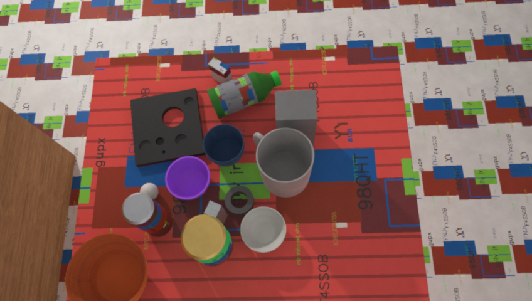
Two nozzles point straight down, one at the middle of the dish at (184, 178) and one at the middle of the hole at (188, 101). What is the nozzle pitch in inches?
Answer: Approx. 6.6 in.
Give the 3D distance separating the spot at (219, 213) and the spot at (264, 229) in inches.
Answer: Approx. 4.1 in.
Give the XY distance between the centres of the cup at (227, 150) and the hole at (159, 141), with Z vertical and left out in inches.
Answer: Approx. 5.3 in.
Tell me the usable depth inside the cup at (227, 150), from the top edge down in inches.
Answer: Approx. 2.0 in.
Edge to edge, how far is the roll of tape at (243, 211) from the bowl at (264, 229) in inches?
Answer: Approx. 0.3 in.
